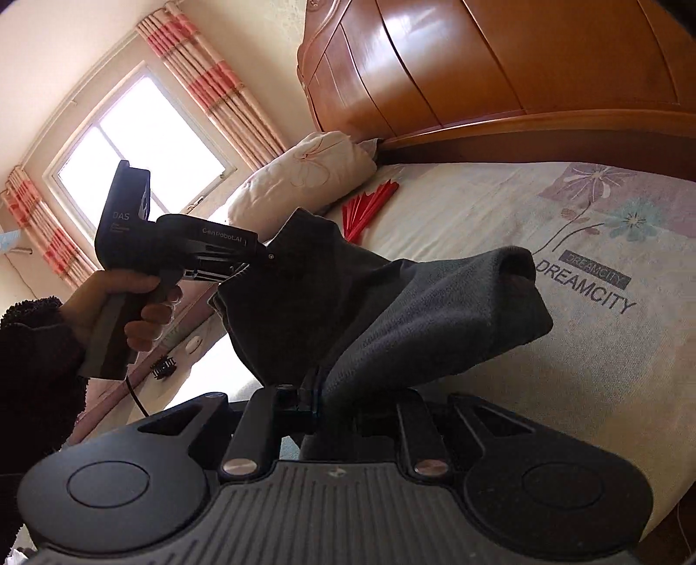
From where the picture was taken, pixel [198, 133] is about 221.5 centimetres away.
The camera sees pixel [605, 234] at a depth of 20.8 centimetres.
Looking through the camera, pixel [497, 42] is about 29.1 centimetres away.
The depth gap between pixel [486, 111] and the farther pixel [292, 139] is 185.2 centimetres.
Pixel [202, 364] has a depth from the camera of 66.0 centimetres.
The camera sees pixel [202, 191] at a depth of 239.0 centimetres.
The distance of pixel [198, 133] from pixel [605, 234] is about 274.9 centimetres.
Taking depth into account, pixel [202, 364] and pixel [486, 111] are 74.1 centimetres apart.
